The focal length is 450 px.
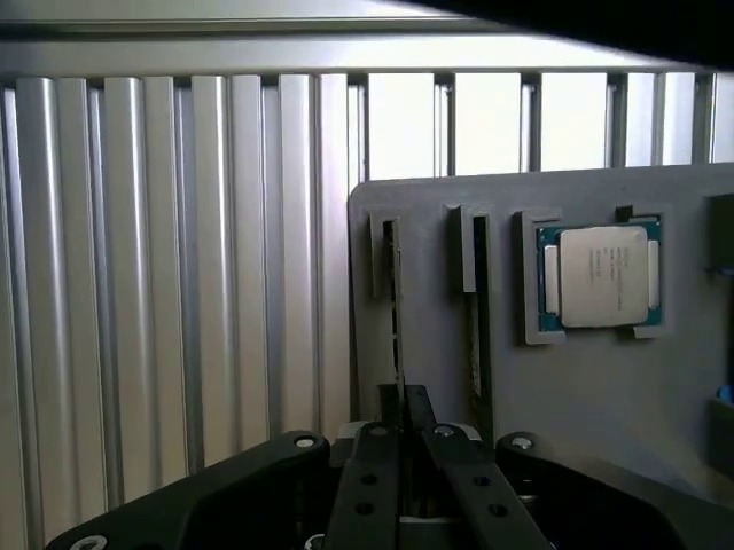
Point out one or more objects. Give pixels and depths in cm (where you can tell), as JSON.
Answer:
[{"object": "ram", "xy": [396, 311]}, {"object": "gray parts holder", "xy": [596, 389], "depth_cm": 20.7}, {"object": "CPU", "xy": [599, 275], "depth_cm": 19.0}]

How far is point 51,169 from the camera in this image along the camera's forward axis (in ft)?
0.68

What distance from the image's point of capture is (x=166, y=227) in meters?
0.21

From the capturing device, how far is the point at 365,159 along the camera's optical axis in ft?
0.69

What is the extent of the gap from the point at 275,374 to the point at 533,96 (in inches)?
7.00

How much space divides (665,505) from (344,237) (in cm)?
15.7

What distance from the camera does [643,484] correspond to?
0.08 meters

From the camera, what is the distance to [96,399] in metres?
0.21

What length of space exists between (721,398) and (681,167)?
0.11 metres

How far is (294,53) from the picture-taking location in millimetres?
206

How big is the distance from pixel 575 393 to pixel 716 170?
0.12m

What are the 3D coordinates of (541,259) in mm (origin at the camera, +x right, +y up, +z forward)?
(75, 9, 192)

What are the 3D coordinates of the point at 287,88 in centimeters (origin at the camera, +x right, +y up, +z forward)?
(-3.6, 8.8, 20.7)

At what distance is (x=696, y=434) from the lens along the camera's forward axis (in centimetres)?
20.8

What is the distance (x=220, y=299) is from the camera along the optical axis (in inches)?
8.32
